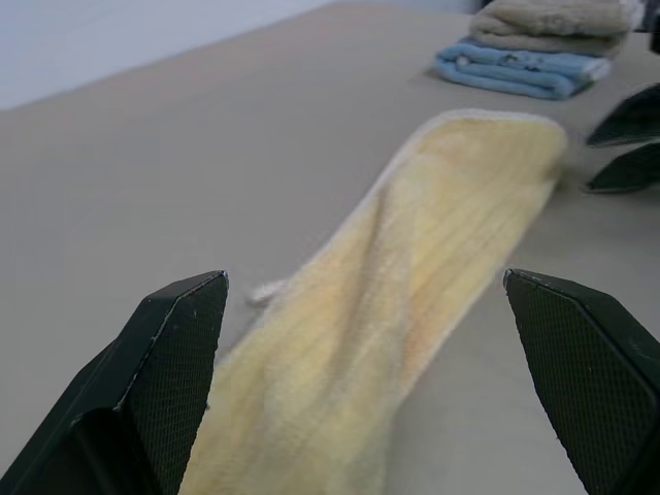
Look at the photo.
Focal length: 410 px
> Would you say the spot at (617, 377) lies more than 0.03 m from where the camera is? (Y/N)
Y.
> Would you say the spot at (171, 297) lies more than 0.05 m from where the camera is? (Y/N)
Y.
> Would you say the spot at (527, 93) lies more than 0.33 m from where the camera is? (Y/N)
Y.
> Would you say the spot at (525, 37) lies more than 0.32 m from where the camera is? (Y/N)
Y.
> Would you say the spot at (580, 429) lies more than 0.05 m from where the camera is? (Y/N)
Y.
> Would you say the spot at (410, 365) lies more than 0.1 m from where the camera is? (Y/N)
Y.
